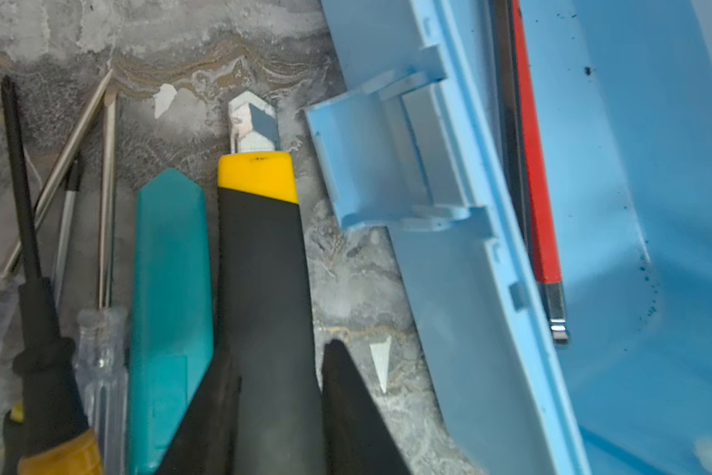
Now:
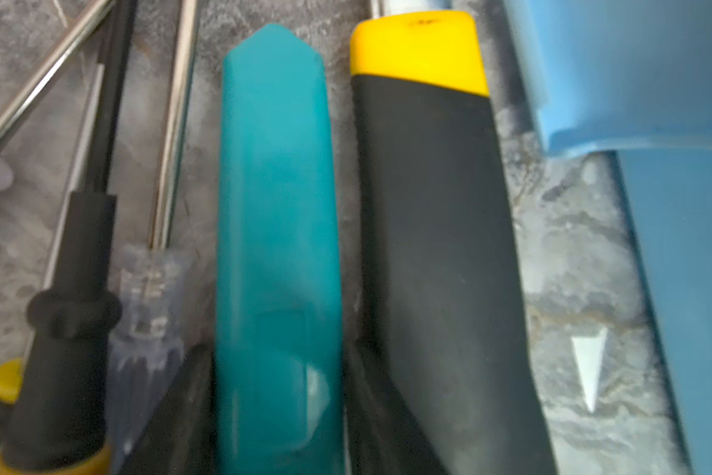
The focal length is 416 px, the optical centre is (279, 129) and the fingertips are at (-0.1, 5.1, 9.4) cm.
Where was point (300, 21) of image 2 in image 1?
[190, 151]
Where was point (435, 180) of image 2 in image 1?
[269, 252]
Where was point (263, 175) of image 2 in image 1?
[161, 260]
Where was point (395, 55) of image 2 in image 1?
[242, 177]
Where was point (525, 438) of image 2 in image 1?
[308, 417]
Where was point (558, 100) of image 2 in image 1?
[344, 197]
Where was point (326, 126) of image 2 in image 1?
[202, 224]
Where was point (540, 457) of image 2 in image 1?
[317, 428]
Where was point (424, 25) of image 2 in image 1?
[258, 160]
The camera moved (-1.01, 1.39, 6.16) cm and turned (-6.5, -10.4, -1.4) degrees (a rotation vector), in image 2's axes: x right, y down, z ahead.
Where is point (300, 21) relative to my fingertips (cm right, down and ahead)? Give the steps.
Same point in image 1: (190, 151)
Lens distortion: small, but non-square pixels can throw off triangulation
Depth by eye ≈ 10.2 cm
Right of the camera = (x − centre x) × depth / focal length = (300 − 279) × 10.2 / 416 = 0.5 cm
Down from the camera = (y − centre y) × depth / focal length = (21 − 129) × 10.2 / 416 = -2.6 cm
Offset = (right, down, depth) − fingertips = (0.5, -2.6, 10.2) − (-0.1, 5.1, 9.4) = (0.6, -7.7, 0.8) cm
Is that point where the fingertips would close? no
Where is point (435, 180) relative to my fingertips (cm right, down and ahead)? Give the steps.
Same point in image 1: (269, 252)
Lens distortion: small
Without the rotation = (269, 252) rotated by (6.5, 10.4, 1.4) degrees = (342, 204)
Disparity in x = 342 − 435 = -93 px
Pixels from centre = 342 − 279 = 63 px
Depth = (focal length × move right − pixels from centre × move ahead) / disparity = (416 × (-1.01) − 63 × 6.16) / (-93) = (-420.16 − 388.08) / (-93) = -808.24 / (-93) = 8.7 cm
Right of the camera = (x − centre x) × depth / focal length = (435 − 279) × 8.7 / 416 = 3.3 cm
Down from the camera = (y − centre y) × depth / focal length = (180 − 129) × 8.7 / 416 = 1.1 cm
Offset = (right, down, depth) − fingertips = (3.3, 1.1, 8.7) − (-0.1, 5.1, 9.4) = (3.4, -4.0, -0.7) cm
Is that point where the fingertips would close? no
